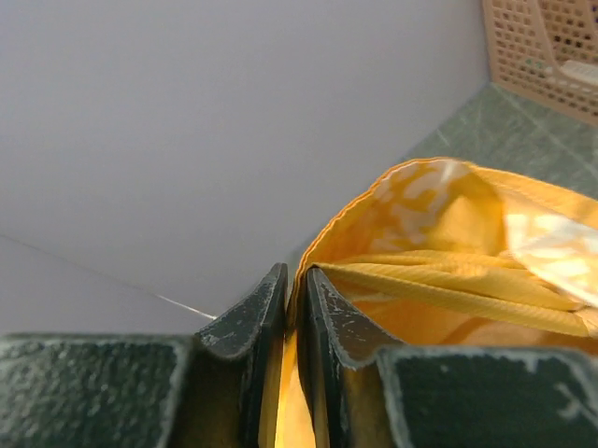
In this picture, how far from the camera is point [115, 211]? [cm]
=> about 56.9 cm
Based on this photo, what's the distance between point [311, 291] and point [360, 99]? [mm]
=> about 606 mm
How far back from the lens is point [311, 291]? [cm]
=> about 11.1 cm
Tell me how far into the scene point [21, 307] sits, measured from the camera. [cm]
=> about 45.3 cm
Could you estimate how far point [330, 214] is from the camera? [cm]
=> about 80.7 cm
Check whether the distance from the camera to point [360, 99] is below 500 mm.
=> no
